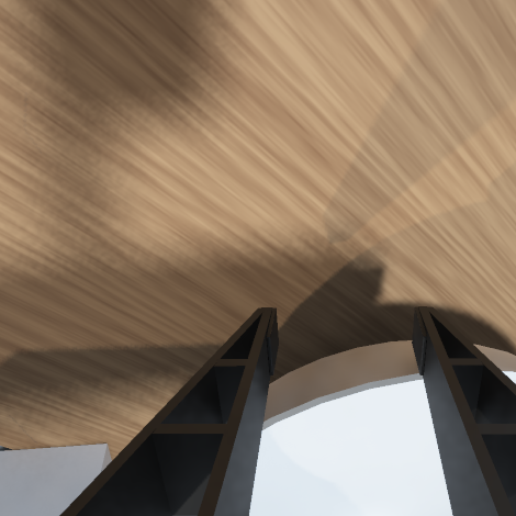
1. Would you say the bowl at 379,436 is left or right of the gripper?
Right.
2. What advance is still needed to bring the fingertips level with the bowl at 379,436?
That'd be 46mm.
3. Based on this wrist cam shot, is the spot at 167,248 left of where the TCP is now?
yes
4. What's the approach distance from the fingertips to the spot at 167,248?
16mm or so.
